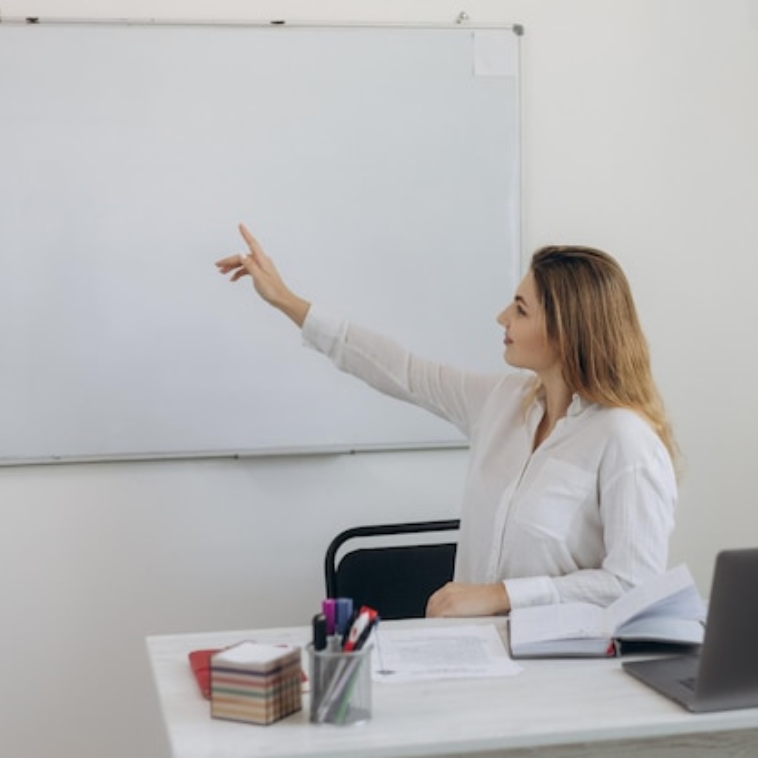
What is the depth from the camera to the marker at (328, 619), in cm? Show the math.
Edge pixels: (328, 598), (329, 635)
Physical size across the view ≈ 5.0 cm
Size in pixels = √((329 - 328)² + (635 - 598)²) = 37 px
Focal length ≈ 1340 px
Distance from the camera = focal length × physical size / size in pixels = 1340 × 5.0 / 37 = 181.1 cm
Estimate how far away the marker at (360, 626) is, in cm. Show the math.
Edge pixels: (371, 608), (348, 652)
Physical size across the view ≈ 6.6 cm
Size in pixels = √((371 - 348)² + (652 - 608)²) = 50 px
Distance from the camera = focal length × physical size / size in pixels = 1340 × 6.6 / 50 = 176.9 cm
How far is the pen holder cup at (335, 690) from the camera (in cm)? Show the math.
Edge pixels: (339, 651), (339, 726)
Physical size across the view ≈ 9.8 cm
Size in pixels = 726 - 651 = 75 px
Distance from the camera = focal length × physical size / size in pixels = 1340 × 9.8 / 75 = 175.1 cm
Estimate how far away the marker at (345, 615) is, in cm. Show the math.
Edge pixels: (343, 598), (343, 638)
Physical size across the view ≈ 5.4 cm
Size in pixels = 638 - 598 = 40 px
Distance from the camera = focal length × physical size / size in pixels = 1340 × 5.4 / 40 = 180.9 cm
